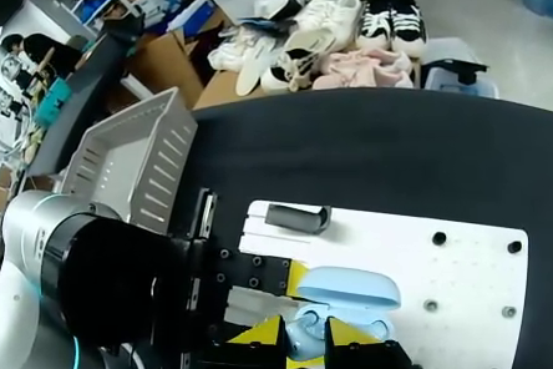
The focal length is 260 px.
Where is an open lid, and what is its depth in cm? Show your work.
Location: (349, 287)
Opposite edges: (301, 282), (399, 291)
Apparent size = sqrt((399 - 301)**2 + (291 - 282)**2) = 98 px
Real size ~ 4.3 cm
Distance = focal length * real size / apparent size = 260 * 4.3 / 98 = 11.4 cm
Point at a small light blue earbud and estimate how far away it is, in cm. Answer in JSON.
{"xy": [307, 343], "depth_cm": 10.0}
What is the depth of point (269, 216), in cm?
25.0
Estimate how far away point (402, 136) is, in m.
0.269
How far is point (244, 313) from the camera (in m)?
0.256
